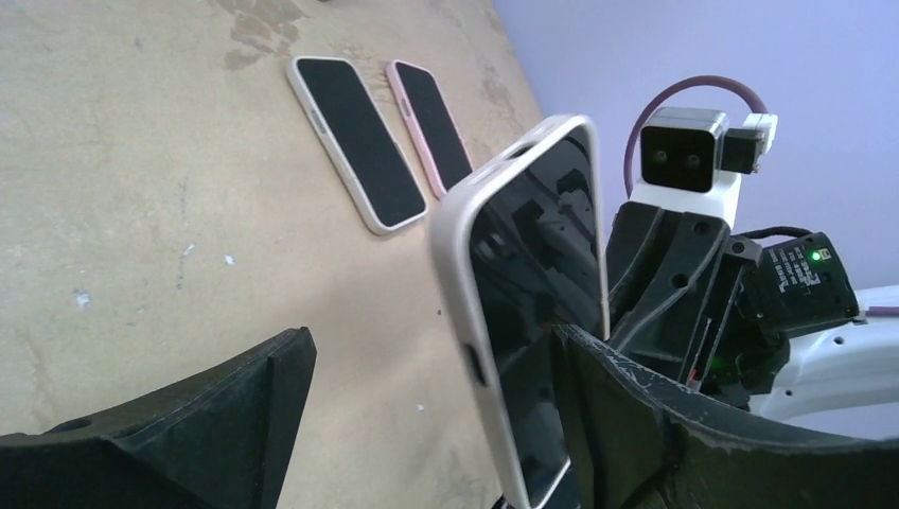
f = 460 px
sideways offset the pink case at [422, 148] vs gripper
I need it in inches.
Approximately 1.0 in left.
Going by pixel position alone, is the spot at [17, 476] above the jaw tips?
No.
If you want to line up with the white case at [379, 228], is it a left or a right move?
Pretty sure it's left.
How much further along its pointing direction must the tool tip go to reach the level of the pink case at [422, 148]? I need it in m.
Still 0.290 m.
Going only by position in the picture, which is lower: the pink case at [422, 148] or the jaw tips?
In the picture, the jaw tips appear lower than the pink case at [422, 148].
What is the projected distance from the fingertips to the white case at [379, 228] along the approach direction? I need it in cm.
17.1 cm ahead.
